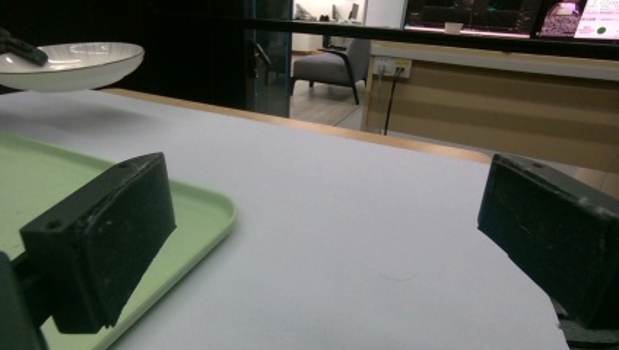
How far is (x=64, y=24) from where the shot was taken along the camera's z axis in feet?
3.02

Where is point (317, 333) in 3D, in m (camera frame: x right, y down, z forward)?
(0.005, 0.087, 0.173)

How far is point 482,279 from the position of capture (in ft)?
0.70

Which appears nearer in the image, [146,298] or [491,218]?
[491,218]

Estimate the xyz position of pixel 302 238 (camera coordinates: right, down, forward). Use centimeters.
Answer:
(-0.5, 4.9, 24.6)

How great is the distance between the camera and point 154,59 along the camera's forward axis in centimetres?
124.3

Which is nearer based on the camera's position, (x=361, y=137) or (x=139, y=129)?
(x=139, y=129)

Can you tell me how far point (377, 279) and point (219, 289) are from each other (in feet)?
0.33

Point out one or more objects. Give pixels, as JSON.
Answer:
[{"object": "bowl", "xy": [69, 64]}]

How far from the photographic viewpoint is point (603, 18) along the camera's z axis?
1.88 meters

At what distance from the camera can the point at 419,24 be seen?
2.37 m

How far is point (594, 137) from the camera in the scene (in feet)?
4.16

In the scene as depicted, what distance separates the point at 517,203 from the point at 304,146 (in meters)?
0.34

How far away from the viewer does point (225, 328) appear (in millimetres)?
173

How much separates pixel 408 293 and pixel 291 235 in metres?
0.10

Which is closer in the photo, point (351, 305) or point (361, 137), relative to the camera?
point (351, 305)

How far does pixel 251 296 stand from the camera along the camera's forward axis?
0.635 ft

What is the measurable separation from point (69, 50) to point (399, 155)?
0.51 meters
